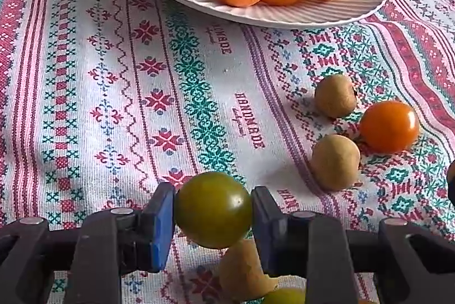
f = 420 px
From the camera's angle, does the green round fruit located at x=213, y=209 head right if it's pushed away from the brown fruit located at x=335, y=92? No
If the green round fruit located at x=213, y=209 and the brown fruit located at x=335, y=92 traded places in a tray, with the green round fruit located at x=213, y=209 moving to where the brown fruit located at x=335, y=92 is, which way in the image would the green round fruit located at x=213, y=209 move, left or right? Right
Which is safer from a crop that removes the bottom part of the photo, the brown fruit located at x=335, y=92 or the green round fruit located at x=213, y=209? The brown fruit
Ranked by vertical place in the image, with rank 1 nearest the top edge, which of the green round fruit located at x=213, y=209 or the brown fruit located at x=335, y=92 has the higher-numbered rank? The green round fruit
